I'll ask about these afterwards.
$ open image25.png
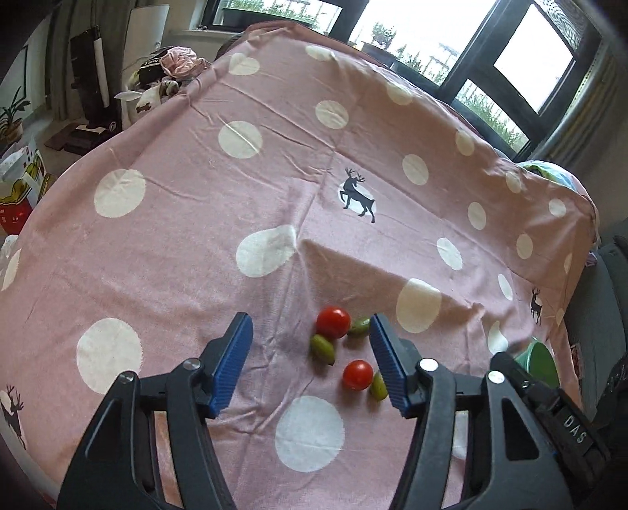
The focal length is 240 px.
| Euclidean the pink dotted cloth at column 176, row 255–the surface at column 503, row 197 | 68.5 centimeters |
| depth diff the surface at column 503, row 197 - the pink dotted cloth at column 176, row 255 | 26.3 centimeters |
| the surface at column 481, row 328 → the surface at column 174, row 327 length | 35.0 centimeters |
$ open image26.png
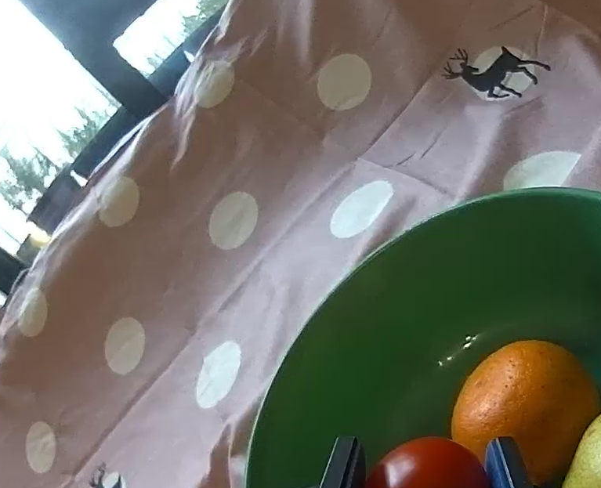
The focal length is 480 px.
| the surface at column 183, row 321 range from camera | 51.6 centimeters |
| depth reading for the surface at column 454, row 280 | 22.0 centimeters |
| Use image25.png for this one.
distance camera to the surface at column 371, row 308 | 24.2 centimeters |
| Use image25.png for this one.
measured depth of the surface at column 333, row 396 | 18.3 centimeters |
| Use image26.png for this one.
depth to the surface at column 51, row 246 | 63.3 centimeters |
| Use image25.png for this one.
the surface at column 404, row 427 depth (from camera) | 18.1 centimeters |
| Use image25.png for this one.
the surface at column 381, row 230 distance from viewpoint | 32.3 centimeters |
